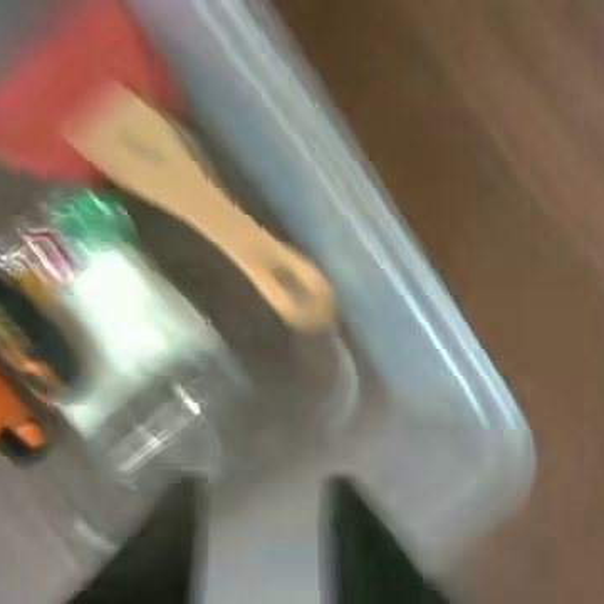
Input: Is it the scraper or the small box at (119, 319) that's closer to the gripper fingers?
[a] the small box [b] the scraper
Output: a
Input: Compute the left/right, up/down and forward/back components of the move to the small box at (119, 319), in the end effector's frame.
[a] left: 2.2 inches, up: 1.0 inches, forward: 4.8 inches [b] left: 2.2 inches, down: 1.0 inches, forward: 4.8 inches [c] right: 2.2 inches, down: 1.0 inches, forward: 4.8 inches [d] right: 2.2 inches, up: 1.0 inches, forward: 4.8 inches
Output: b
